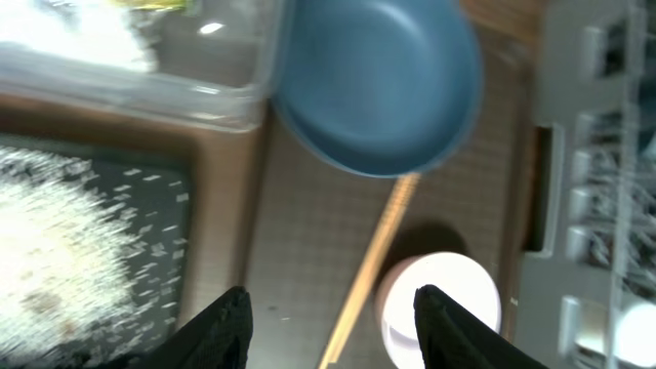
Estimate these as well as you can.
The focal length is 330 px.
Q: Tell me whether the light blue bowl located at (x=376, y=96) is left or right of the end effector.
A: right
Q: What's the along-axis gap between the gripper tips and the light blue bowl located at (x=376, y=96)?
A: 277 mm
